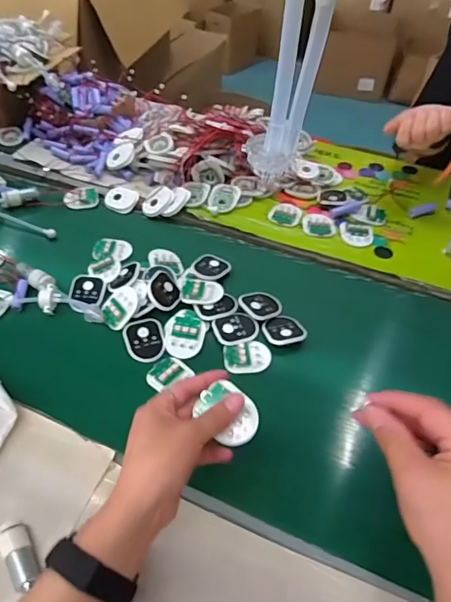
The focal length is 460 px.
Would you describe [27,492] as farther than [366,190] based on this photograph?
No

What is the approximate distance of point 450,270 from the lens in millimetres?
713

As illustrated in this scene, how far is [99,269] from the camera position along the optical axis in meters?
0.668

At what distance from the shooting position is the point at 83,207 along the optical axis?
2.632 ft

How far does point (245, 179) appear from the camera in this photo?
0.823m

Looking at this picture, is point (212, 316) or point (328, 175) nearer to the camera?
point (212, 316)

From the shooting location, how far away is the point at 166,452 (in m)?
0.352

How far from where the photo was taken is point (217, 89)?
96.75 inches

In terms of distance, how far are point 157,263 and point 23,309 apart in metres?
0.204

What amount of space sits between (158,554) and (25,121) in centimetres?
88.6

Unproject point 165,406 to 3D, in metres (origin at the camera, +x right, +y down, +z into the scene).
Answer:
(-0.054, 0.094, 0.397)

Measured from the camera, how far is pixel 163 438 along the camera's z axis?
14.07 inches

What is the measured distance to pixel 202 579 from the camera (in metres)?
0.401

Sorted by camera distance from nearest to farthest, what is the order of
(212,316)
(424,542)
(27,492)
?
(424,542)
(27,492)
(212,316)

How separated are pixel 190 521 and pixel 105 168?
655mm

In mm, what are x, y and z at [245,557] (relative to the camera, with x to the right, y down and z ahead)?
(19, 244, 419)

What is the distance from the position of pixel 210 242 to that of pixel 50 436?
39.9 cm

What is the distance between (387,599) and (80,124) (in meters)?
0.890

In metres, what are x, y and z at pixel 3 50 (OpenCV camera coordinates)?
(-0.451, -0.503, 0.921)

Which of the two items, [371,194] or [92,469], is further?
[371,194]

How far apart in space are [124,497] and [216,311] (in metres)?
0.327

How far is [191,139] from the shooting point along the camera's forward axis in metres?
0.853

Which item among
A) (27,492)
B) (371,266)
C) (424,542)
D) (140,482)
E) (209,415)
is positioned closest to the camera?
(424,542)
